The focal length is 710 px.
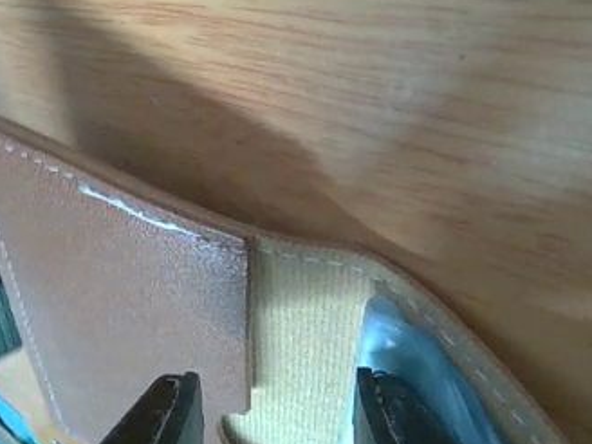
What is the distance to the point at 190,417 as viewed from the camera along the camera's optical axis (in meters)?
0.088

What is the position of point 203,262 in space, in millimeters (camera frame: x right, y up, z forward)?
(-13, -6, 101)

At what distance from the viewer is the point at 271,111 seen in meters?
0.088

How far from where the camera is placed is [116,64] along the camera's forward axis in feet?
0.347

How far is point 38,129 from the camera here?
0.140m

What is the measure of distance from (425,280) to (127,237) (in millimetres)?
45

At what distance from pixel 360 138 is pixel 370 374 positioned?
1.24 inches

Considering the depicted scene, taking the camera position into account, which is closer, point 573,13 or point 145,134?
point 573,13

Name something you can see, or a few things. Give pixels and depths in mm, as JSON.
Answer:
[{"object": "card holder", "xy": [109, 275], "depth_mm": 117}]

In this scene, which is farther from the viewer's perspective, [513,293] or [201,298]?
[201,298]

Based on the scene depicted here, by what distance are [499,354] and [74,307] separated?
3.13 inches

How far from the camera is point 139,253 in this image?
108 millimetres

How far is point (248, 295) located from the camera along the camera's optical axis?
0.334 ft

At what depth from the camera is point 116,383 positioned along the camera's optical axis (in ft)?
0.478

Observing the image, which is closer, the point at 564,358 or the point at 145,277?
the point at 564,358

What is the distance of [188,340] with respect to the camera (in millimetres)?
118

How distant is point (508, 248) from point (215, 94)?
0.139 feet

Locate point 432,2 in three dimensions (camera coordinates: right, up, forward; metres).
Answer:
(0.012, 0.020, 0.064)
